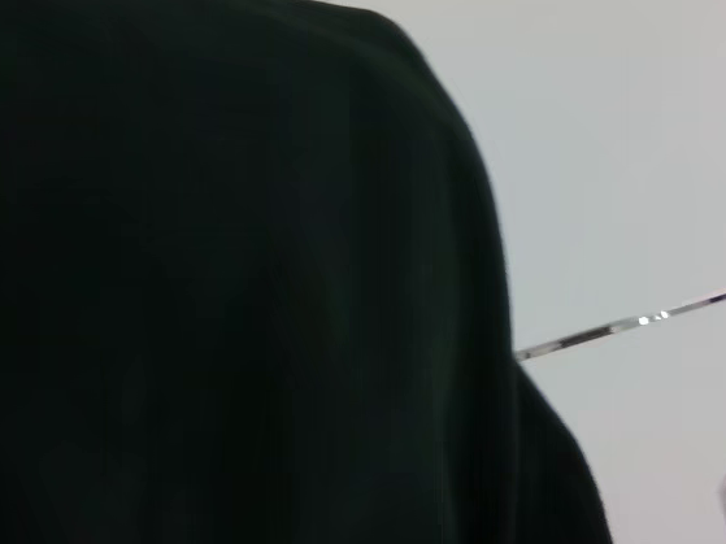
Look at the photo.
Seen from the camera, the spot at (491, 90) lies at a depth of 723mm.
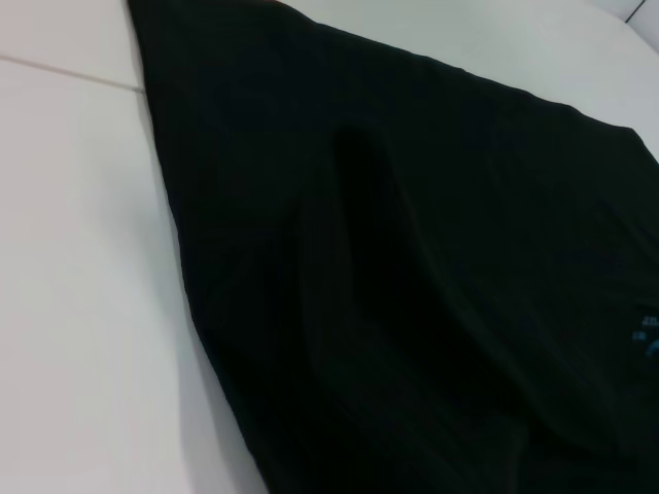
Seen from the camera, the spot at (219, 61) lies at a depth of 366mm.
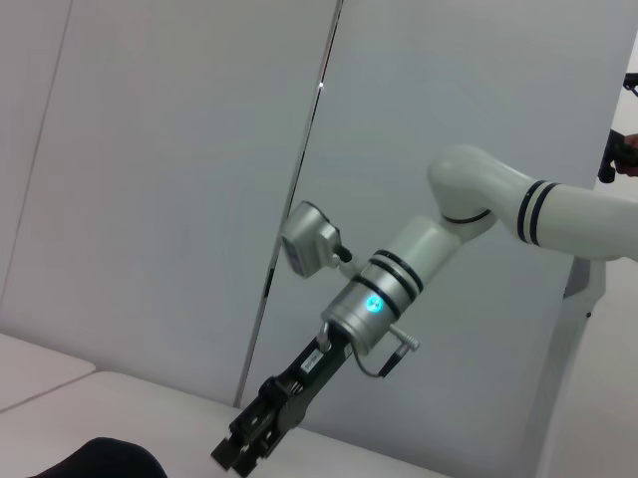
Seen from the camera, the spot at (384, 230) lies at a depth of 830mm.
